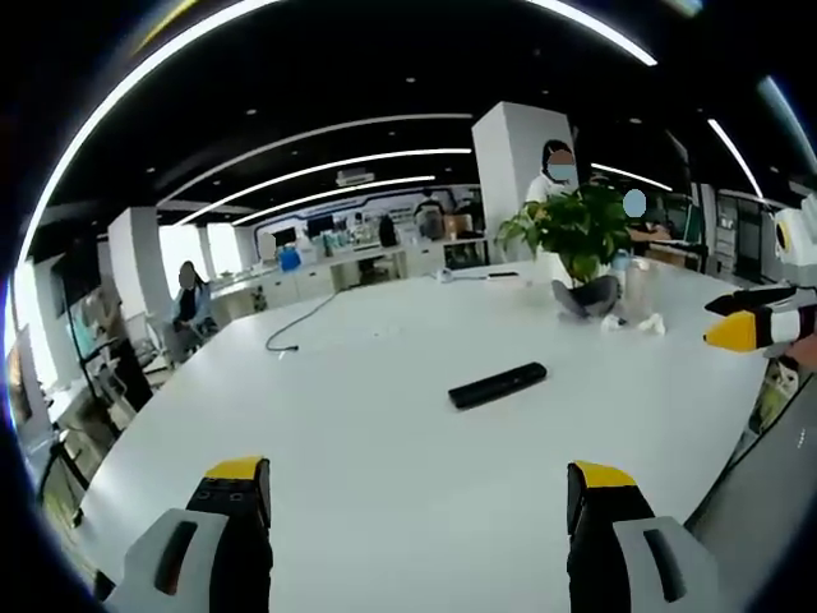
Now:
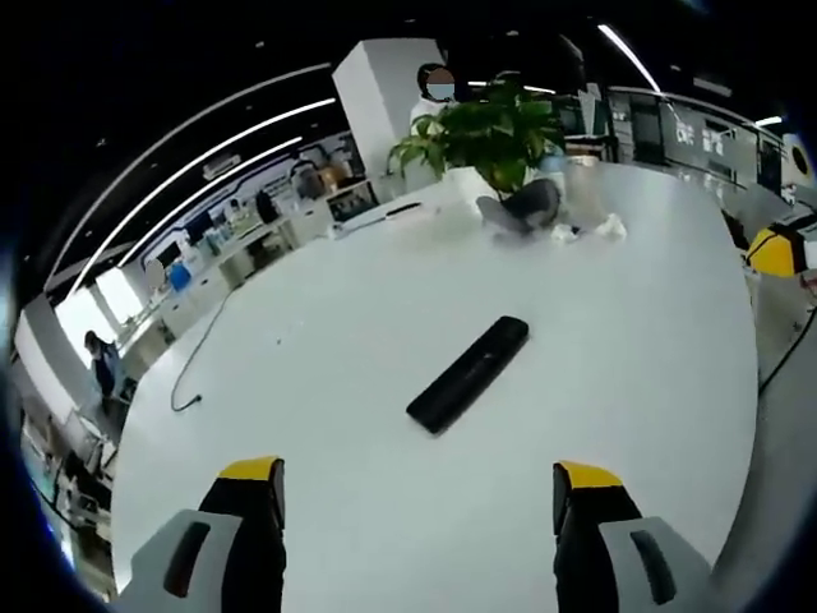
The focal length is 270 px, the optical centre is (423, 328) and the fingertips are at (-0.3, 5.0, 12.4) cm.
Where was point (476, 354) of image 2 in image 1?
[510, 376]
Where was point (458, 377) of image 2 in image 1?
[493, 384]
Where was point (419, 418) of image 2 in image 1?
[455, 399]
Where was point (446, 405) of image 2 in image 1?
[475, 396]
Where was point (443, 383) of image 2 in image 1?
[482, 384]
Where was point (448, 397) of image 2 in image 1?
[479, 393]
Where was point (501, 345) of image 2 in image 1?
[526, 376]
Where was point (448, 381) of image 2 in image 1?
[485, 384]
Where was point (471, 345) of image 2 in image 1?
[509, 370]
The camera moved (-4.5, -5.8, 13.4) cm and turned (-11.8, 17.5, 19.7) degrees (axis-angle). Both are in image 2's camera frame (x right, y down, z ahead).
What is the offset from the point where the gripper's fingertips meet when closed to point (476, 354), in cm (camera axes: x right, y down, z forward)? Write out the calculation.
In image 1: (510, 376)
Lens distortion: too large to triangulate
Depth ≈ 26.0 cm
Right of the camera = (x - centre x) * depth / focal length = (476 - 423) * 26.0 / 270 = 5.1 cm
Down from the camera = (y - centre y) * depth / focal length = (354 - 328) * 26.0 / 270 = 2.5 cm
From the fingertips = (right, down, depth) - fingertips = (5.1, 2.5, 26.0) - (-0.3, 5.0, 12.4) = (5.4, -2.5, 13.6) cm
Between the fingers? no
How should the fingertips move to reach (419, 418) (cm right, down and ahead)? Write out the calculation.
In image 1: (455, 399)
Lens distortion: small
With the camera's turn undone = (455, 399) rotated by (11.8, -17.5, -19.7) degrees = (386, 342)
Disparity in y = 342 - 418 = -76 px
Pixels from centre = 342 - 328 = 14 px
Depth = (focal length * move down - pixels from centre * move ahead) / disparity = (270 * (-5.8) - 14 * 13.4) / (-76) = (-1566 - 187.6) / (-76) = -1753.6 / (-76) = 23.1 cm
Right of the camera ≈ -0.3 cm
Down from the camera ≈ 8.0 cm
From the fingertips = (right, down, depth) - fingertips = (-0.3, 8.0, 23.1) - (-0.3, 5.0, 12.4) = (0.0, 3.0, 10.7) cm
Between the fingers? no
